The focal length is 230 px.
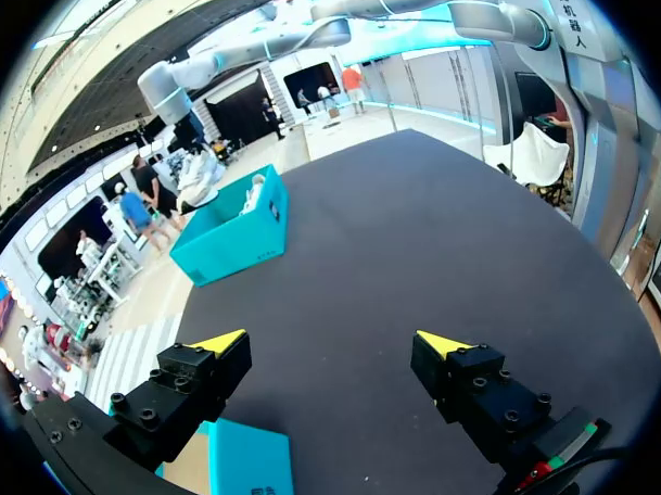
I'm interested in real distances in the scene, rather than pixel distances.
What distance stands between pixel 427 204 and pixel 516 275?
27.7cm

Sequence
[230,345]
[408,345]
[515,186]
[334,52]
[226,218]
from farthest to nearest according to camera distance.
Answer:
[334,52] > [226,218] > [515,186] > [408,345] > [230,345]

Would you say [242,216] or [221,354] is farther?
[242,216]

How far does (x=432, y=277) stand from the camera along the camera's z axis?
360mm

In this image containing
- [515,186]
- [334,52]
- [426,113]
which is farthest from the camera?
[334,52]

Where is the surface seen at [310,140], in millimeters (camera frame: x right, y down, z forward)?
(-452, -2457, 4874)

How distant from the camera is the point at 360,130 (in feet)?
13.854

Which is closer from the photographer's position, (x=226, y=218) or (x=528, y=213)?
(x=528, y=213)

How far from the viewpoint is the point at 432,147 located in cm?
74.8

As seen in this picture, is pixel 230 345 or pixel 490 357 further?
pixel 230 345

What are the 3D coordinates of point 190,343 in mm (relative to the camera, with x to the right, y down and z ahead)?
(-328, 224, 431)

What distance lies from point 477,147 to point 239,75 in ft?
23.704

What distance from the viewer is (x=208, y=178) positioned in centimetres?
51.6

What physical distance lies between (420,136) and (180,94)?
92.6 cm

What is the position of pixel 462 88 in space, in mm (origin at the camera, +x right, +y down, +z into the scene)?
(2144, -2585, 2595)

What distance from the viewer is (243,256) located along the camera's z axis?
547 millimetres

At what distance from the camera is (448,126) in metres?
3.129

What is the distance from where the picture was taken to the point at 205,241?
50.1cm

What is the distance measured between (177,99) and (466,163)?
0.857m

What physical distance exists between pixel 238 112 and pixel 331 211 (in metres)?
7.766

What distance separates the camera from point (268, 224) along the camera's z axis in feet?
1.719

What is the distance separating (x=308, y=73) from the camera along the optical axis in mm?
5658

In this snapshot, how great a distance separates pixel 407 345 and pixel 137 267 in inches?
201.16
